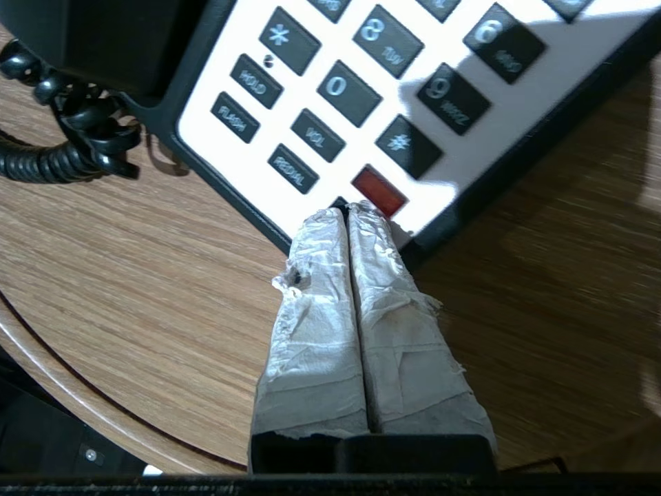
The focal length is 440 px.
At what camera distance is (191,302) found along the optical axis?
0.182m

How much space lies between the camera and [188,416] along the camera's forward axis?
205 mm

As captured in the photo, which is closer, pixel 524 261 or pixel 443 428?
pixel 443 428

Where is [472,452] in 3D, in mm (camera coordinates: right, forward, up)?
(21, 65, -30)

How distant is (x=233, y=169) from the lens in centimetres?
12.7

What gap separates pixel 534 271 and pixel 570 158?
36 millimetres

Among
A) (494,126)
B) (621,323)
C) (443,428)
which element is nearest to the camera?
(443,428)

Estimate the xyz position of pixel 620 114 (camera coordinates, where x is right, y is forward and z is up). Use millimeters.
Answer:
(78, 123, 36)

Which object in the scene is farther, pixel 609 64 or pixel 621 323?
pixel 621 323

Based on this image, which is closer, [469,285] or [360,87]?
[360,87]

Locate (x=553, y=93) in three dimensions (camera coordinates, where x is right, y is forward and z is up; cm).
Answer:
(4.6, 9.4, 3.2)

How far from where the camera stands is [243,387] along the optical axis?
0.615 ft

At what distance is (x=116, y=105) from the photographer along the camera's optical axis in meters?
0.129

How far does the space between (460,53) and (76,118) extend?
106 millimetres

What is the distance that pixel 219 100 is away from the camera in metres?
0.118

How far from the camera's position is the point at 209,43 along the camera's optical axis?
0.114m

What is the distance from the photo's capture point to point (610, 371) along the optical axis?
0.469 ft

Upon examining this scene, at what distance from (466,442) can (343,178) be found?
2.77 inches

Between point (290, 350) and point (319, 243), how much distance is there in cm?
2.8

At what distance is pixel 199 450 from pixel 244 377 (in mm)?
56

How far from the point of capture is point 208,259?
0.172 m

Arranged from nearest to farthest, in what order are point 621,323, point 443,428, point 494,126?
point 443,428 < point 494,126 < point 621,323

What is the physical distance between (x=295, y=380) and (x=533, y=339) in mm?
100
